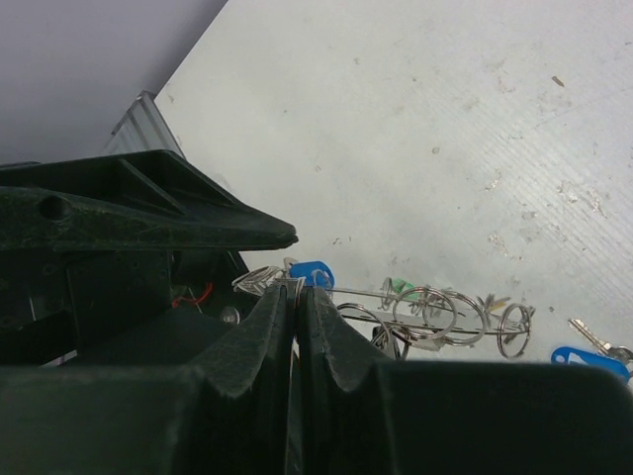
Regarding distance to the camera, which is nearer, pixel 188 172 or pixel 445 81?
pixel 188 172

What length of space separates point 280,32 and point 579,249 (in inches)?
15.65

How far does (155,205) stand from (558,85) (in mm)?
340

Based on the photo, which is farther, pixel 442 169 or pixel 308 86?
pixel 308 86

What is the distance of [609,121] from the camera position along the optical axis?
0.333m

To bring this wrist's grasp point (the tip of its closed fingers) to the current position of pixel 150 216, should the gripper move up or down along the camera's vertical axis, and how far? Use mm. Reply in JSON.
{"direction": "up", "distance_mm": 25}

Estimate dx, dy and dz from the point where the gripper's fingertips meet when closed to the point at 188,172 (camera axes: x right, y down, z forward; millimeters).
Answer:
(-48, -46, 34)

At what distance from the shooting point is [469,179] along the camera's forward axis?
1.253 feet

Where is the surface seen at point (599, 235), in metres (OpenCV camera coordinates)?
(0.215, -0.002, 0.328)

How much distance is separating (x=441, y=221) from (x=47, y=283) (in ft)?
1.039

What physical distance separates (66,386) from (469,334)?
38.4 centimetres

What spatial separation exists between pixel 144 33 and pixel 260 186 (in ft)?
0.900

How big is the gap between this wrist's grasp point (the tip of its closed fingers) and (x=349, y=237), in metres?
0.290

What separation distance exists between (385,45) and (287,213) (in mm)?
202

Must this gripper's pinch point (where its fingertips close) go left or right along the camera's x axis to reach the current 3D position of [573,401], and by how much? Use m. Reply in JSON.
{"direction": "right", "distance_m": 0.026}

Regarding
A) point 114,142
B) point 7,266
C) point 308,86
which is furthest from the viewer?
point 114,142

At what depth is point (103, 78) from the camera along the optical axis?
0.579 m

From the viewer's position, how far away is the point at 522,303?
1.149 ft

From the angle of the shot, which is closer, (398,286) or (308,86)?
(398,286)

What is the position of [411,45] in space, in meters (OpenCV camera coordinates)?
(0.094, -0.190, 0.424)

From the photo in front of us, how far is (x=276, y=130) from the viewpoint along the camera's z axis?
50.0 cm

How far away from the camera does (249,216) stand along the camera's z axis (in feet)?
0.540

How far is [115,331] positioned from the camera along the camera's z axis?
0.627ft

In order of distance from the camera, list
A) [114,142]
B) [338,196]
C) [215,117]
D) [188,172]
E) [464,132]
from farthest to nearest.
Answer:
[114,142], [215,117], [338,196], [464,132], [188,172]

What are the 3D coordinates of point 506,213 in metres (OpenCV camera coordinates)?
(0.159, -0.020, 0.363)

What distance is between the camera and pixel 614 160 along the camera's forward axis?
32.9 centimetres

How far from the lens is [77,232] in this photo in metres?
0.137
